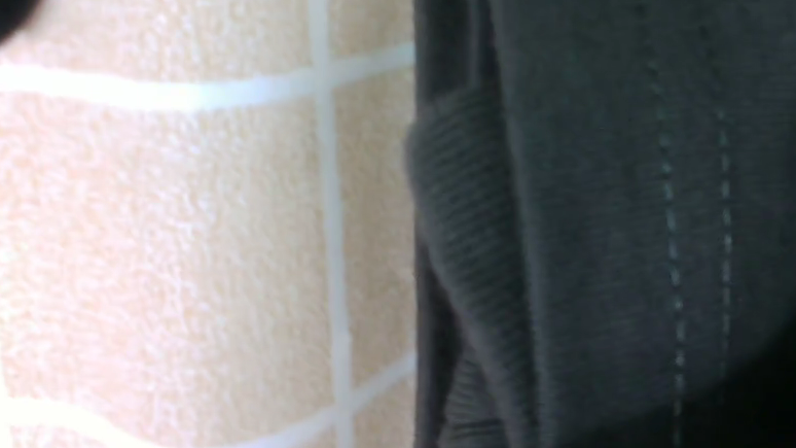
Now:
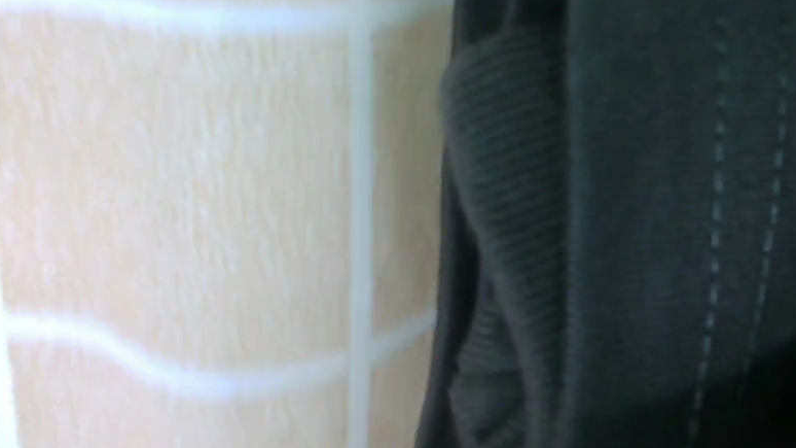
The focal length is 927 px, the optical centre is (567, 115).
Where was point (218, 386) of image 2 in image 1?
out of view
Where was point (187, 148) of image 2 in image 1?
[171, 221]
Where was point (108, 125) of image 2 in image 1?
[94, 202]
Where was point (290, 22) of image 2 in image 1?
[266, 91]
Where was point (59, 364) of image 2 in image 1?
[59, 440]
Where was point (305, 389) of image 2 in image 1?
out of view
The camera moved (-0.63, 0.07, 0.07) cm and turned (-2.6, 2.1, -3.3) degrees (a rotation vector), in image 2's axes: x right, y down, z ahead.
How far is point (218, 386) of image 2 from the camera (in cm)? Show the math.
Match in image 1: out of view, so can't triangulate
Depth by eye ≈ 10.2 cm
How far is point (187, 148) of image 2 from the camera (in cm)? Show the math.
Match in image 1: (171, 221)
Lens distortion: small
With the camera's turn undone = (171, 221) rotated by (2.6, -2.1, 3.3) degrees = (127, 156)
Shift in x = 127 − 187 = -60 px
Pixels from centre = 127 − 567 = -440 px
Depth = (focal length × move right − pixels from centre × move ahead) / shift = (927 × (-0.63) − (-440) × 0.07) / (-60) = (-584.01 − (-30.8)) / (-60) = -553.21 / (-60) = 9.2 cm
